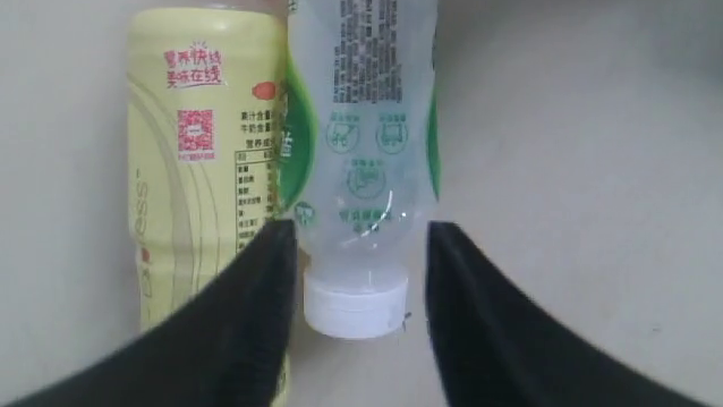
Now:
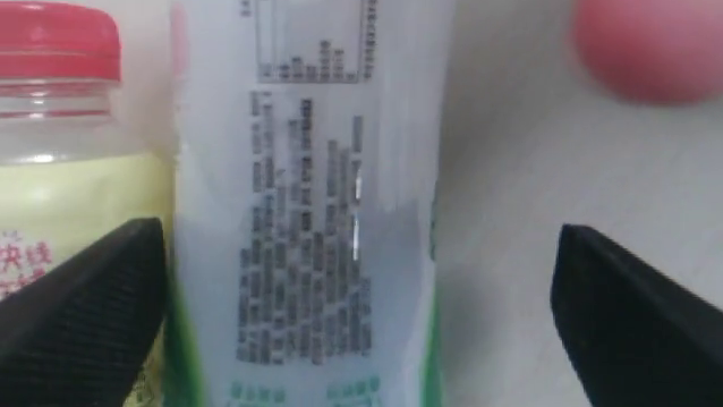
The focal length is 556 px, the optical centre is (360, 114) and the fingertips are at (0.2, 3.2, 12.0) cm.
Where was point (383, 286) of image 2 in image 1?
[408, 69]
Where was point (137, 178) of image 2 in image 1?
[267, 26]
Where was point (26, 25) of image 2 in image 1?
out of view
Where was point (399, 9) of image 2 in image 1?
out of view
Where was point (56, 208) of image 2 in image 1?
[226, 33]
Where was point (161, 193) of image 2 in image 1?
[278, 38]
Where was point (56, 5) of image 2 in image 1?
out of view
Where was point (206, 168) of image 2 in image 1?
[315, 5]
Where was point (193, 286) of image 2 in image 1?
[308, 68]
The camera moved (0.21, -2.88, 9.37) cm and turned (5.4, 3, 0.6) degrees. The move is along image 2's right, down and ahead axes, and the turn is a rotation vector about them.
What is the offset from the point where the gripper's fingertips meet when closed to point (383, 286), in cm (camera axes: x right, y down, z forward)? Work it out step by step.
Same point in image 1: (408, 69)
Lens distortion: small
Corrected for the turn = (408, 69) rotated by (-5.4, -3, -0.6) degrees = (378, 121)
Disparity in y = 121 − 286 = -165 px
Pixels from centre = 121 − 114 = 7 px
Depth = (focal length × move down − pixels from centre × move ahead) / disparity = (556 × (-2.88) − 7 × 9.37) / (-165) = (-1601.28 − 65.59) / (-165) = -1666.87 / (-165) = 10.1 cm
Right of the camera = (x − centre x) × depth / focal length = (383 − 360) × 10.1 / 556 = 0.4 cm
Down from the camera = (y − centre y) × depth / focal length = (286 − 114) × 10.1 / 556 = 3.1 cm
Offset = (right, down, depth) − fingertips = (0.4, 3.1, 10.1) − (0.2, 3.2, 12.0) = (0.2, -0.1, -1.9) cm
Is that point where the fingertips would close? yes
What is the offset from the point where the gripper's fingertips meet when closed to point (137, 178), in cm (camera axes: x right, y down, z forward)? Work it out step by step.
Same point in image 1: (267, 26)
Lens distortion: small
Corrected for the turn = (267, 26) rotated by (-5.4, -3, -0.6) degrees = (237, 80)
Disparity in x = 237 − 137 = 100 px
Pixels from centre = 237 − 360 = -123 px
Depth = (focal length × move right − pixels from centre × move ahead) / disparity = (556 × 0.21 − (-123) × 9.37) / 100 = (116.76 − (-1152.51)) / 100 = 1269.27 / 100 = 12.7 cm
Right of the camera = (x − centre x) × depth / focal length = (137 − 360) × 12.7 / 556 = -5.1 cm
Down from the camera = (y − centre y) × depth / focal length = (178 − 114) × 12.7 / 556 = 1.5 cm
Offset = (right, down, depth) − fingertips = (-5.1, 1.5, 12.7) − (0.2, 3.2, 12.0) = (-5.3, -1.7, 0.7) cm
Is that point where the fingertips would close? no
